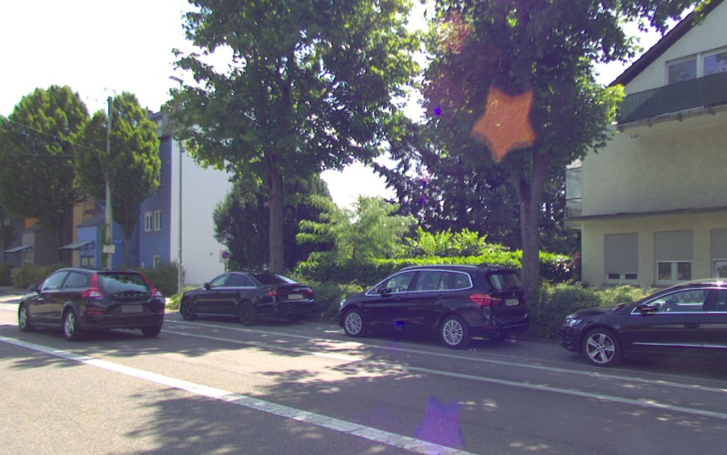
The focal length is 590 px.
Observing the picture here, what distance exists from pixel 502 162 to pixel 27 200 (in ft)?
119

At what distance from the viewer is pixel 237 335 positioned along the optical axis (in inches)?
535

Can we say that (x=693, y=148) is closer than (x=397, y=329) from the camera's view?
No

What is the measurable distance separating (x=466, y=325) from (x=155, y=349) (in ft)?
18.4

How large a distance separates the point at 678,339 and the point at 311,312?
33.4ft

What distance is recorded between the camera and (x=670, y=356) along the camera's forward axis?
8.31 metres

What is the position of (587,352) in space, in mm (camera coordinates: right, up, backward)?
(3694, -1988, -9371)

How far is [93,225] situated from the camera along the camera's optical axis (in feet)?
122

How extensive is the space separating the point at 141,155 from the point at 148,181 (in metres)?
1.43

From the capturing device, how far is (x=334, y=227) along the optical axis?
2470 cm

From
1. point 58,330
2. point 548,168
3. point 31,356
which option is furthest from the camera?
point 548,168

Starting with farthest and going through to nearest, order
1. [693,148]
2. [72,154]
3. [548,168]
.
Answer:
[72,154] > [693,148] > [548,168]

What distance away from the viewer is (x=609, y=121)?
12663 mm

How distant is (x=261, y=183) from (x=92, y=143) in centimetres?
1575

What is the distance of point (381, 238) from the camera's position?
2461 cm

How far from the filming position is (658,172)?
18677 millimetres

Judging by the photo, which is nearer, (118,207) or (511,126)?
(511,126)

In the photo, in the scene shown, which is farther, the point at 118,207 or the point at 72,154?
the point at 72,154

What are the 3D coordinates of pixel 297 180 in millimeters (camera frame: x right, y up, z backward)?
(-2544, 1811, -23593)

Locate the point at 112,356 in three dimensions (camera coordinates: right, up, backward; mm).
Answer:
(-3943, -1987, -9530)

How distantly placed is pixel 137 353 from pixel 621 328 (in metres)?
7.80

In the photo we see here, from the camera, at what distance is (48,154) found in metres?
39.1

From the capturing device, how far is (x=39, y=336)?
12536 mm
